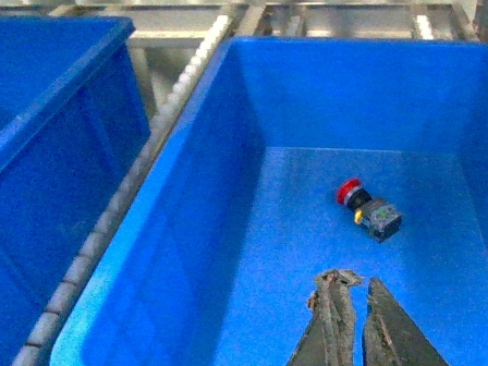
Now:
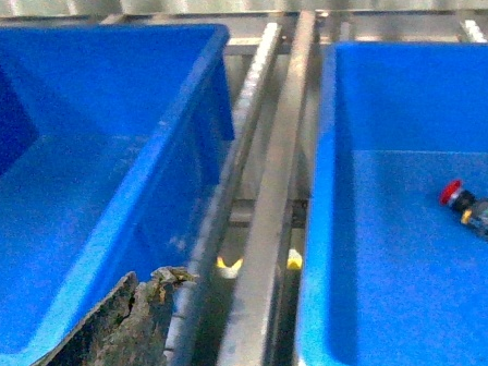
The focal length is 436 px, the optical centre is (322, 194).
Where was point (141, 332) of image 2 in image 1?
on the gripper
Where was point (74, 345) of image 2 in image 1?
on the gripper
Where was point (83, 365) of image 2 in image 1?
on the gripper
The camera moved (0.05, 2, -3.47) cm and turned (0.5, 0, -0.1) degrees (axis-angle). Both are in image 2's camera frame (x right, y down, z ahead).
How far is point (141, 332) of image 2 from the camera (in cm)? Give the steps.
In image 1: it moves with the camera, so can't triangulate
Depth: about 8.8 cm
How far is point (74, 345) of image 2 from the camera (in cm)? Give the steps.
In image 1: it moves with the camera, so can't triangulate
Depth: about 7.5 cm
